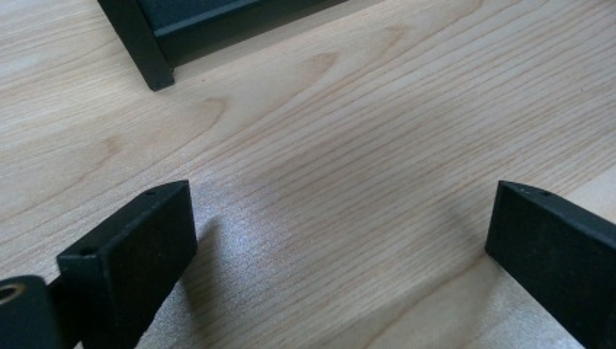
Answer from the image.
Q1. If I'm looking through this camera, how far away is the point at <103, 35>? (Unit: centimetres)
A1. Close to 12.6 centimetres.

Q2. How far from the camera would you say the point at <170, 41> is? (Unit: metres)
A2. I'd say 0.103 metres.

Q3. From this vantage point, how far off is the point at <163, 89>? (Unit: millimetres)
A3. The depth is 114 millimetres.

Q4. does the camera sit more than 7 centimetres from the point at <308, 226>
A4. yes

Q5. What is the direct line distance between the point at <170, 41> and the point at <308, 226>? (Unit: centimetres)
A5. It's about 7.5 centimetres.

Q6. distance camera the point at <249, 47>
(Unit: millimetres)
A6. Looks like 125 millimetres.

